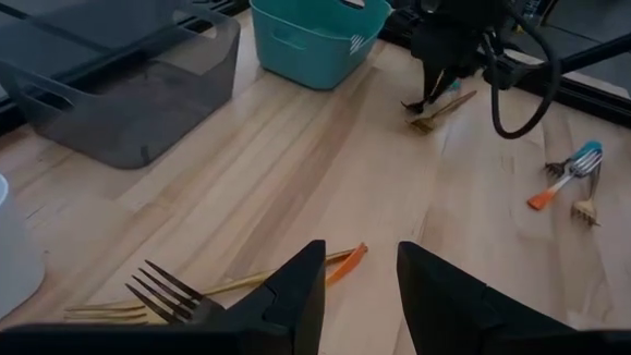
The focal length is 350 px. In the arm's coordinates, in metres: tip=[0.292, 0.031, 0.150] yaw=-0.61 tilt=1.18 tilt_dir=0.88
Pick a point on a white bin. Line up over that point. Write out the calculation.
White bin: at (13, 267)
Spot straight below the gripper: below the picture
Gap right in the picture: about -0.178 m
Gap up in the picture: about 0.055 m
Picture right, in the arm's axes = (cos(yaw), sin(yaw)) = (cos(-0.61), sin(-0.61)) = (0.820, -0.573)
Picture up, in the arm's axes = (-sin(yaw), cos(yaw)) = (0.573, 0.820)
Move = gap right * picture right + gap up * picture up = -0.178 * (0.820, -0.573) + 0.055 * (0.573, 0.820) = (-0.114, 0.147) m
Goal = tip + move = (0.292, 0.031) + (-0.114, 0.147) = (0.178, 0.178) m
Distance to move = sqrt((-0.114)^2 + 0.147^2) = 0.186 m
Lined up before moving (within 0.02 m)? 0.186 >= 0.02, so no
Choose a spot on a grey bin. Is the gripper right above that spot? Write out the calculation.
Grey bin: at (120, 123)
Spot straight below the gripper: below the picture
Gap right in the picture: about -0.166 m
Gap up in the picture: about 0.177 m
Picture right, in the arm's axes = (cos(yaw), sin(yaw)) = (cos(-0.61), sin(-0.61)) = (0.820, -0.573)
Picture up, in the arm's axes = (-sin(yaw), cos(yaw)) = (0.573, 0.820)
Move = gap right * picture right + gap up * picture up = -0.166 * (0.820, -0.573) + 0.177 * (0.573, 0.820) = (-0.035, 0.240) m
Goal = tip + move = (0.292, 0.031) + (-0.035, 0.240) = (0.257, 0.271) m
Distance to move = sqrt((-0.035)^2 + 0.240^2) = 0.243 m
Lined up (within 0.02 m)? 0.243 >= 0.02, so no
